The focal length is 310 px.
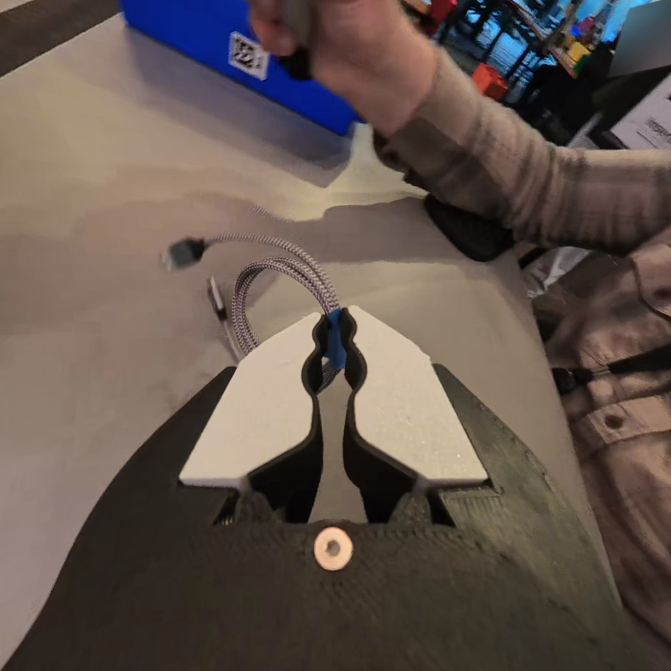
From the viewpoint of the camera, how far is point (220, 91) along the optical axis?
350 mm

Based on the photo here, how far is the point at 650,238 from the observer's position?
1.143 ft

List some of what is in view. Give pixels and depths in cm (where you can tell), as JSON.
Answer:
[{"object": "braided cable", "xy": [286, 272]}, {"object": "larger grey plug", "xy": [184, 252], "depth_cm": 19.8}, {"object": "blue bin", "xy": [216, 39], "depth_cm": 33.8}, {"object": "grey table", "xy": [88, 170], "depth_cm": 23.3}]

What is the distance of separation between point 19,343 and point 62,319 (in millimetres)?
23

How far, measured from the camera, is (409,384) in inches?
3.40

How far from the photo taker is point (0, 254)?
0.598 ft

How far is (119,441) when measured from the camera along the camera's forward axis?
0.164m

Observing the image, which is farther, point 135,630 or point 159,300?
point 159,300

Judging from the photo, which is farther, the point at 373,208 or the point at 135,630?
the point at 373,208

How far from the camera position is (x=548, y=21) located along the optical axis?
13.763 feet

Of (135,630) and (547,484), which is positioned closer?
(135,630)

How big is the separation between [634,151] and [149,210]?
0.516m

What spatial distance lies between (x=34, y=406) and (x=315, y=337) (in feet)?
0.522

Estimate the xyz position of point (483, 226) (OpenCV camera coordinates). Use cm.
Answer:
(19.9, -14.7, 41.3)

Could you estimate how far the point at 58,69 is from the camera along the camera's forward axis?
0.878 ft

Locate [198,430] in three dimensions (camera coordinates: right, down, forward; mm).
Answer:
(-33, 23, 73)

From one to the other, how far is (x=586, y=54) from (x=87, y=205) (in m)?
4.349

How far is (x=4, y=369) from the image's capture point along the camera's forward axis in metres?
0.158
